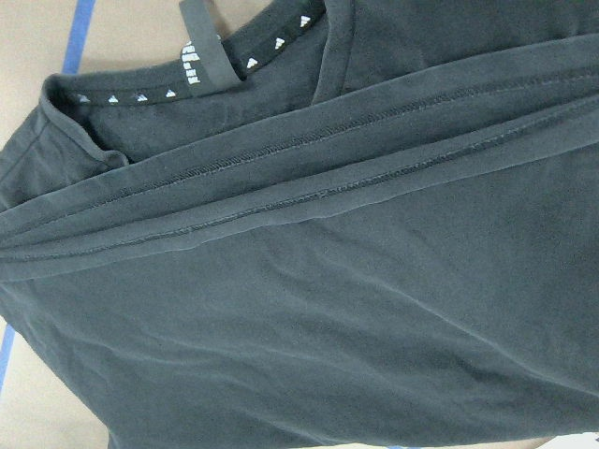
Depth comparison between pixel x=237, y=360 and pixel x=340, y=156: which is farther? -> Pixel x=237, y=360 is the more distant one.
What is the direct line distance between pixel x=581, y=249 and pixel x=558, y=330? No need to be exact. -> 6 cm
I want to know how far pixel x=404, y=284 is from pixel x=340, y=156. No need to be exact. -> That's roughly 10 cm.
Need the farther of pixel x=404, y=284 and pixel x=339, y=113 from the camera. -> Pixel x=404, y=284 is more distant.
